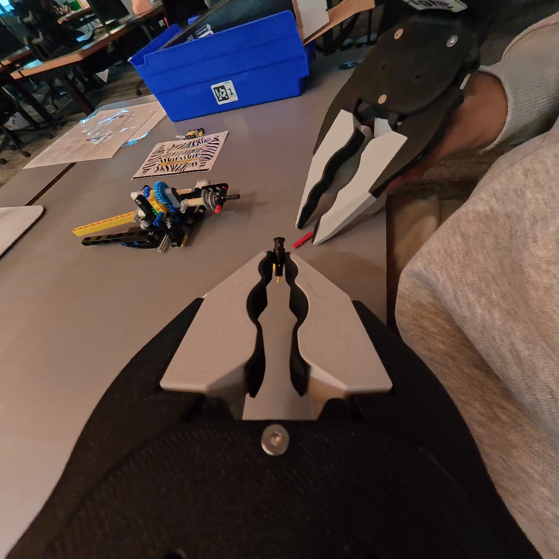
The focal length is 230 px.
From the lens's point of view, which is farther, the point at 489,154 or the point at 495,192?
the point at 489,154

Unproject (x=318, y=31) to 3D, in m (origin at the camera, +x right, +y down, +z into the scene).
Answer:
(0.063, -0.397, 0.376)

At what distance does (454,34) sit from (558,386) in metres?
0.192

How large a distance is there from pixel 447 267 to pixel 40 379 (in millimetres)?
328

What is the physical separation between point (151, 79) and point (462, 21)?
1.549 ft

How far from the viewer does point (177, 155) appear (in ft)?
1.290

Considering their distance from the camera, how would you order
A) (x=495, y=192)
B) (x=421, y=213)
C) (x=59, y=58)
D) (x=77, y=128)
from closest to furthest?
1. (x=495, y=192)
2. (x=421, y=213)
3. (x=77, y=128)
4. (x=59, y=58)

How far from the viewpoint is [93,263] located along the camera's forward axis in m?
0.287

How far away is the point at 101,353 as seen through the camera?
0.212 metres

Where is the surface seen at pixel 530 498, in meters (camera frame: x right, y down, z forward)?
(0.102, 0.089, 0.095)

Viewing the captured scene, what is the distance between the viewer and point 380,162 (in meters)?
0.170

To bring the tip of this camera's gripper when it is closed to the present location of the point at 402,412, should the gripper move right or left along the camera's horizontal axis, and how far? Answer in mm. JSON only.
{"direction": "right", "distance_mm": 31}

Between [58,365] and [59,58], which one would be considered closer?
[58,365]

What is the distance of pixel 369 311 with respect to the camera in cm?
9.0

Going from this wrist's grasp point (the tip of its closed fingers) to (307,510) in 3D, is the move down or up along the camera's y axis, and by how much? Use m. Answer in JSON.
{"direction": "down", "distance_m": 0.055}

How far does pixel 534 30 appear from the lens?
17.1 centimetres

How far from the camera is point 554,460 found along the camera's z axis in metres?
0.091

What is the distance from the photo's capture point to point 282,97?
41.1 centimetres

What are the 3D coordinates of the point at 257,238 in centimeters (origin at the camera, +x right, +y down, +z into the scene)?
(-2.3, -4.4, 24.6)

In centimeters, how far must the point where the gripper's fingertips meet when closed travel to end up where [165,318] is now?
13.3

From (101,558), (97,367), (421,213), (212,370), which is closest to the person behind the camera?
(101,558)

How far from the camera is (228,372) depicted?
0.222 feet

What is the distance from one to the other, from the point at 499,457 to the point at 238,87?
1.760 feet

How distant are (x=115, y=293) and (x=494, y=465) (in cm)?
31.4

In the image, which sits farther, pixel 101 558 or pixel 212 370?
pixel 212 370

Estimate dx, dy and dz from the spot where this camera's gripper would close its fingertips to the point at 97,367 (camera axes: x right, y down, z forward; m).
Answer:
(-0.159, 0.091, 0.052)

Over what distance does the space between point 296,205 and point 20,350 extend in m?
0.319
